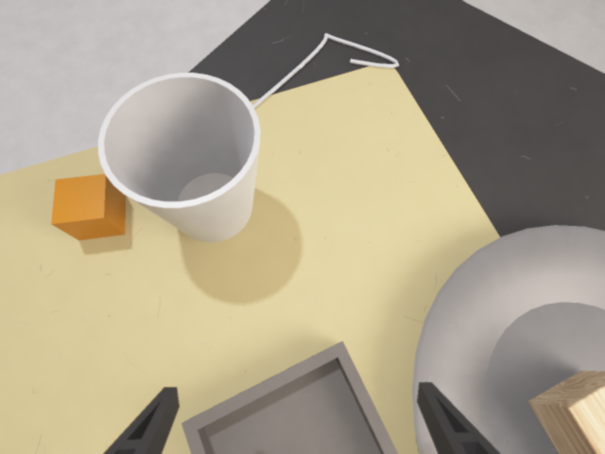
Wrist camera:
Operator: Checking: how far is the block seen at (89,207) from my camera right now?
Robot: around 23.5cm
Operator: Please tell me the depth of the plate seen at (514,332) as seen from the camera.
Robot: around 24.5cm
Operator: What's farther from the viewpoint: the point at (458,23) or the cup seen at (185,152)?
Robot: the point at (458,23)
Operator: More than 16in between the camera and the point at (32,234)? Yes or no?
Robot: no
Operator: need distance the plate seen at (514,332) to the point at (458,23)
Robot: around 29.4cm
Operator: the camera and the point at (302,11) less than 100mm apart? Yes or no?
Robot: no
